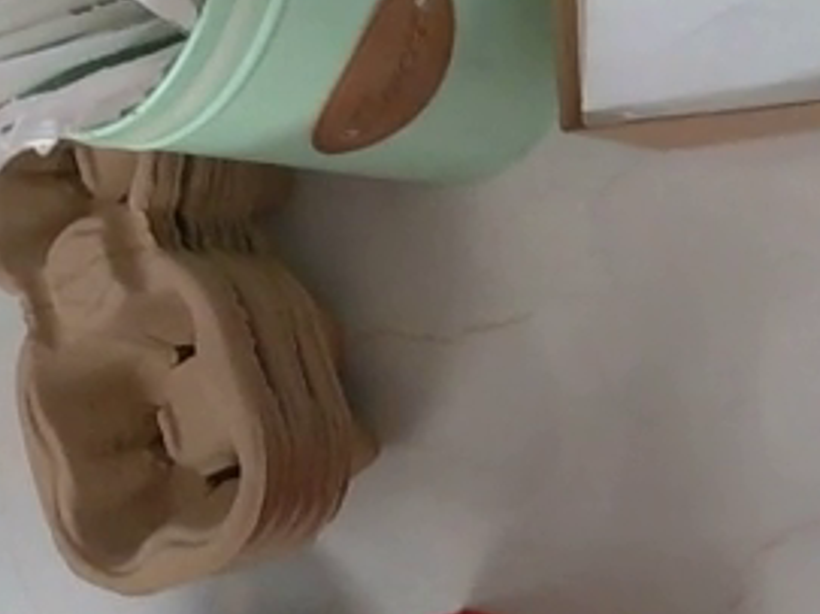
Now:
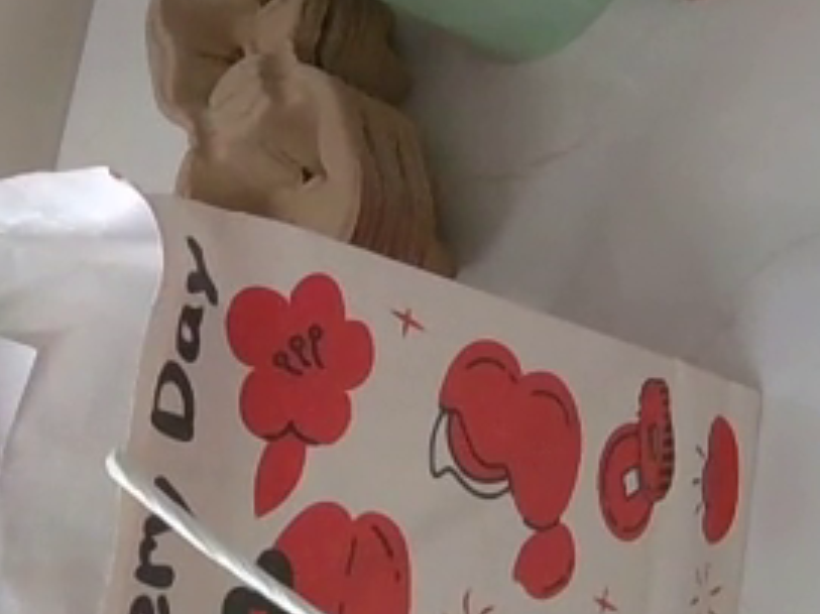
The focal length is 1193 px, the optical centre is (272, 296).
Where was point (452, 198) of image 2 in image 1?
[363, 350]
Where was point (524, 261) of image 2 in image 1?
[462, 461]
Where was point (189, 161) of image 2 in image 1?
[29, 349]
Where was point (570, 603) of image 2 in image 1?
out of view
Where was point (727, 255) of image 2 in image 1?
[730, 517]
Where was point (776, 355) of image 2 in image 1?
out of view
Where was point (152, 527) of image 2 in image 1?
out of view
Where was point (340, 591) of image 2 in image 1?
out of view
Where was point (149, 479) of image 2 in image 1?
out of view
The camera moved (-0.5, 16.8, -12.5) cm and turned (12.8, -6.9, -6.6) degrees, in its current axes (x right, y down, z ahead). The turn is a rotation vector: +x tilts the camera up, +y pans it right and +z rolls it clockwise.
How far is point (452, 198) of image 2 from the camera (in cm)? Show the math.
Same point in image 1: (363, 350)
Lens distortion: small
With the camera's turn undone = (363, 350) rotated by (-12.8, 6.9, 6.6) degrees = (493, 647)
Shift in y = 647 - 198 = 449 px
Pixels from centre = 647 - 296 = 351 px
Depth = (focal length * move down - pixels from centre * move ahead) / shift = (1193 * 16.8 - 351 * (-12.5)) / 449 = (20042.4 - (-4387.5)) / 449 = 24429.9 / 449 = 54.4 cm
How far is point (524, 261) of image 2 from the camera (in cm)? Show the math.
Same point in image 1: (462, 461)
Lens distortion: small
With the camera's turn undone = (462, 461) rotated by (-12.8, 6.9, 6.6) degrees = (591, 787)
Shift in y = 787 - 261 = 526 px
Pixels from centre = 787 - 296 = 491 px
Depth = (focal length * move down - pixels from centre * move ahead) / shift = (1193 * 16.8 - 491 * (-12.5)) / 526 = (20042.4 - (-6137.5)) / 526 = 26179.9 / 526 = 49.8 cm
